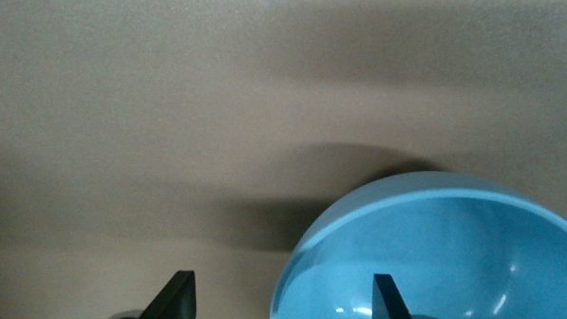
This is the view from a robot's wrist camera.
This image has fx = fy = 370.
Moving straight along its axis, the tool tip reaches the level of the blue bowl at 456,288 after 3.1 cm.
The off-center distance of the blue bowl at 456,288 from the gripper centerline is 9.0 cm to the right.
